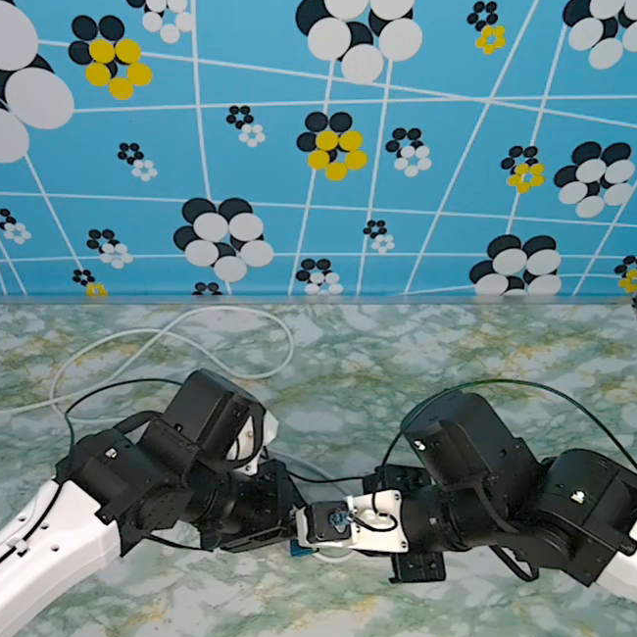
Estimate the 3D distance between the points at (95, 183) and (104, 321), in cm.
22.9
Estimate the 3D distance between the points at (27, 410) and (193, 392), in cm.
59.3
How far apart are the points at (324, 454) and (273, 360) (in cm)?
18.9
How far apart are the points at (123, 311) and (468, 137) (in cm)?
61.1
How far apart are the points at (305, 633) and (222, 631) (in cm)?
10.0
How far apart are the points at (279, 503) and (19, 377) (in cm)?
63.8
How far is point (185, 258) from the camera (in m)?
1.216
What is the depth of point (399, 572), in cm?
60.4
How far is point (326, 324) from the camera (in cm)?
119.9
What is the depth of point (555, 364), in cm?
114.5
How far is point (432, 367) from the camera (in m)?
1.143
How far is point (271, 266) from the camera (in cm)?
121.9
